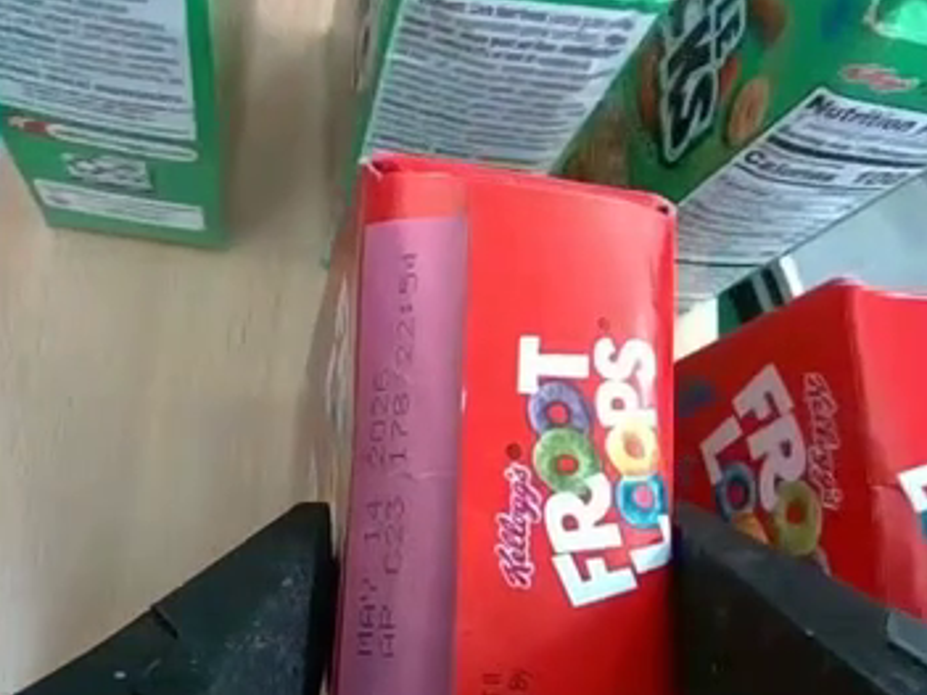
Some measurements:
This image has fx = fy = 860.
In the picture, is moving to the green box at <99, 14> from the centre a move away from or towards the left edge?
towards
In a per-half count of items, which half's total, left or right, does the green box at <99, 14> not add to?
right
